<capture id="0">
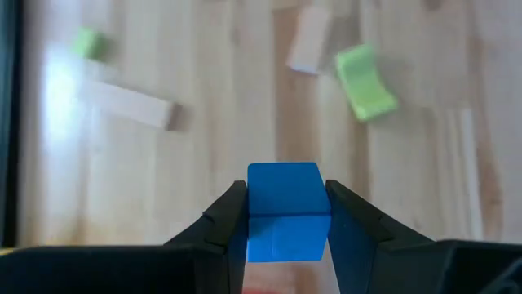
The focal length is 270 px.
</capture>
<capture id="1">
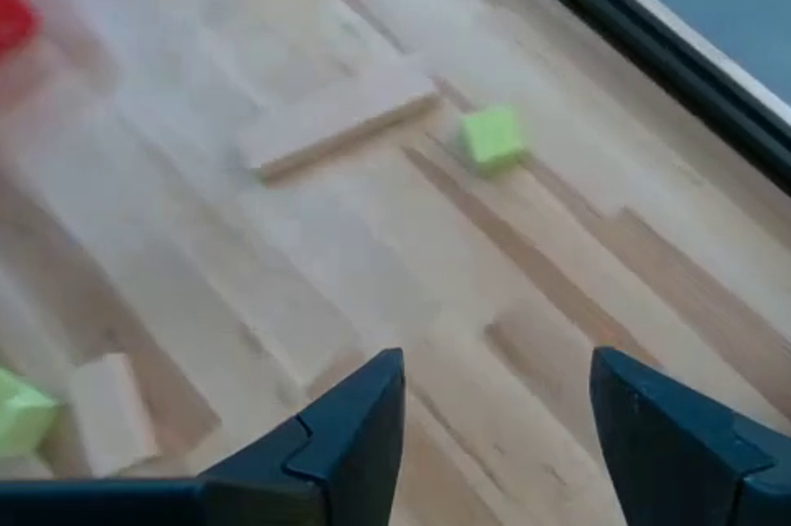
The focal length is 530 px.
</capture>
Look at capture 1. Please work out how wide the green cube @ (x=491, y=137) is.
I'd put it at 3.3 centimeters.

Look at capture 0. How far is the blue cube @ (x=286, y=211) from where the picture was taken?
9.0 centimeters.

